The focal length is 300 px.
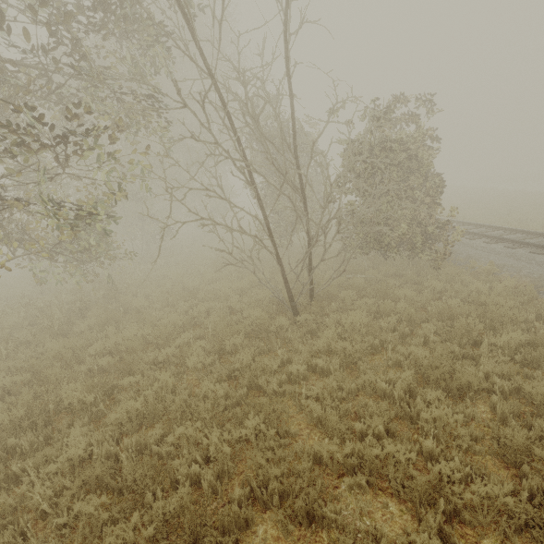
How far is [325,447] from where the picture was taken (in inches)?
151

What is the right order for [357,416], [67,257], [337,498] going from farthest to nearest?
[67,257]
[357,416]
[337,498]

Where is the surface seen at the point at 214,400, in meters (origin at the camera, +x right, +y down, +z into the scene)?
(-1.00, 2.24, 5.24)

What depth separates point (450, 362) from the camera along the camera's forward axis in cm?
504

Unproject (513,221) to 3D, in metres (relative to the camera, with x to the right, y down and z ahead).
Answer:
(12.65, -2.67, 15.09)

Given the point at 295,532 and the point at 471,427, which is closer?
the point at 295,532

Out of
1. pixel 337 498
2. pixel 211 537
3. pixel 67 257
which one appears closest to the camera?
pixel 211 537

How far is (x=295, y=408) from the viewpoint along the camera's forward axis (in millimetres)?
5221

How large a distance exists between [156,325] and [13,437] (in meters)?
4.35

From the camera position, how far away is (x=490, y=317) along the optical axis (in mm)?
6368

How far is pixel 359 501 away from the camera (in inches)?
138

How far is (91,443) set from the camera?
189 inches

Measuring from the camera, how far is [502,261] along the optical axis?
9.62 metres

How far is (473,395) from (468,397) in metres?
0.16

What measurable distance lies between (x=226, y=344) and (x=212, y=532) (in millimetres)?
3663

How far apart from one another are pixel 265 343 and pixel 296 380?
187cm

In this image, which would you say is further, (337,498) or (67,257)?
(67,257)

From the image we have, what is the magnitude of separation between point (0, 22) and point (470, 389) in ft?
33.0

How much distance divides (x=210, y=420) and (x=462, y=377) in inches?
164

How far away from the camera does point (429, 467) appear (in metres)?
3.55

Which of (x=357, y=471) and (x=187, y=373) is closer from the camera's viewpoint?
(x=357, y=471)

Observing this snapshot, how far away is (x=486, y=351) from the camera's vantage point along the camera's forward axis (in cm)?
540

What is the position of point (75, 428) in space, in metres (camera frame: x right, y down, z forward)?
(-3.24, 2.57, 5.03)
